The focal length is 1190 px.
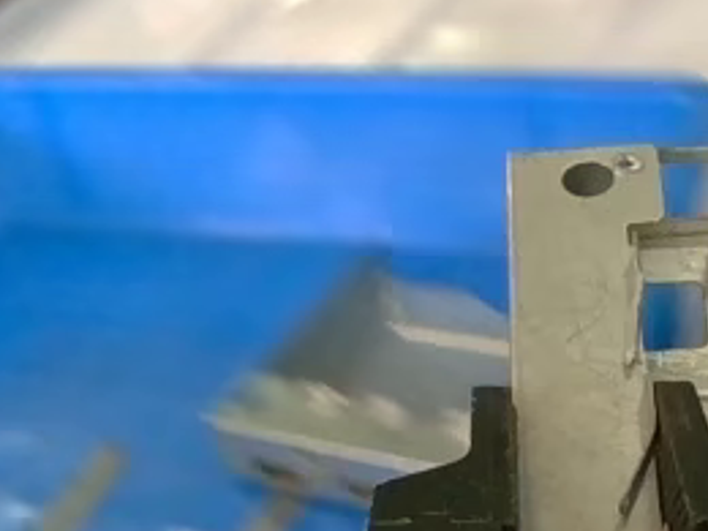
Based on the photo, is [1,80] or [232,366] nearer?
[232,366]

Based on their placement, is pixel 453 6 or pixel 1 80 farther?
pixel 453 6

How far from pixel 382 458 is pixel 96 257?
206 millimetres

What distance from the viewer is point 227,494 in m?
0.371

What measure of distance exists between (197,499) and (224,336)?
3.24 inches

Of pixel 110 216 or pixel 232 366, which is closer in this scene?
pixel 232 366

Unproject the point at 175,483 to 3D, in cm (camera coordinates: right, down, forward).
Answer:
(-5.6, 7.0, 38.2)

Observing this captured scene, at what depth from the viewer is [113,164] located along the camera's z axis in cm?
50.7

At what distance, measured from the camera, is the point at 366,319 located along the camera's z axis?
0.413 m

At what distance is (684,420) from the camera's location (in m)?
0.147

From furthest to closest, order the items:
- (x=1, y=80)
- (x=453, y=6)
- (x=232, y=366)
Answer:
(x=453, y=6)
(x=1, y=80)
(x=232, y=366)

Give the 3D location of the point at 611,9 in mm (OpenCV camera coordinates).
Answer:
(129, -126, 595)

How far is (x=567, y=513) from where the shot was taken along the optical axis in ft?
0.489

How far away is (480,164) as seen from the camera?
1.401ft

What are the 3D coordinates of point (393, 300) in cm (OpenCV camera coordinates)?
(1.5, 1.3, 42.3)

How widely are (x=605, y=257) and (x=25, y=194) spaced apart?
1.316 ft

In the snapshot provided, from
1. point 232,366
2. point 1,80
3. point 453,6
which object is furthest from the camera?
point 453,6

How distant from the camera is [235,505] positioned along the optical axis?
36.7cm

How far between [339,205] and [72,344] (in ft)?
0.369

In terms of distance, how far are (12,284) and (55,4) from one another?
34.5 cm

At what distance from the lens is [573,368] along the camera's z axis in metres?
0.164

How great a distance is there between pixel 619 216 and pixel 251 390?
8.74 inches

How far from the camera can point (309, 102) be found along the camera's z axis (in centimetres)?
44.7
